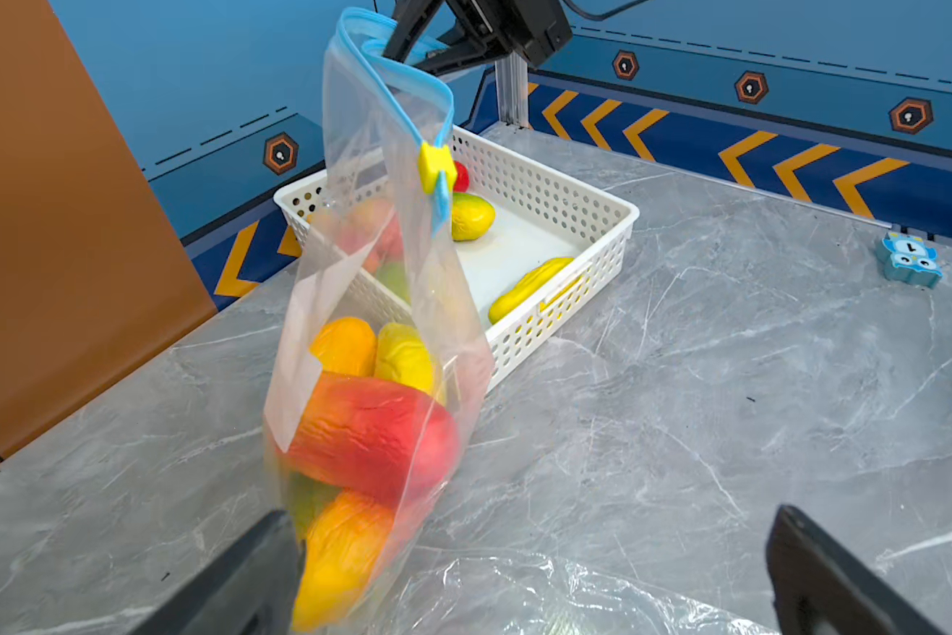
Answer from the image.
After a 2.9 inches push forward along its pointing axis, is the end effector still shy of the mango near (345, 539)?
yes

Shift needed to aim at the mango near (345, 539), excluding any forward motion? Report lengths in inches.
left by 4.0 inches, down by 6.1 inches

